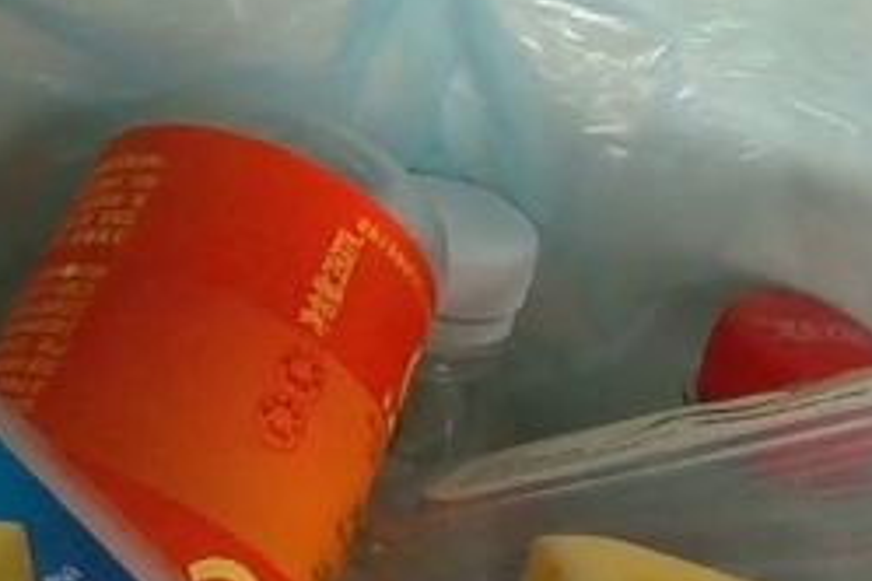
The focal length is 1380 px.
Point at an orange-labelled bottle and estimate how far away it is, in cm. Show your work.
Location: (222, 334)
Edge pixels: (40, 265), (379, 461)
Span in the image = sqrt((379 - 40)**2 + (461 - 265)**2) = 392 px
Actual span ~ 5.2 cm
Distance = focal length * actual span / span in the image = 1380 * 5.2 / 392 = 18.3 cm
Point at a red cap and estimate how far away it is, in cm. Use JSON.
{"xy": [789, 337], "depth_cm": 21.8}
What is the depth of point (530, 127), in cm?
21.9
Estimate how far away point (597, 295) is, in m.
0.237
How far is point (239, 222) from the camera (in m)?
0.181
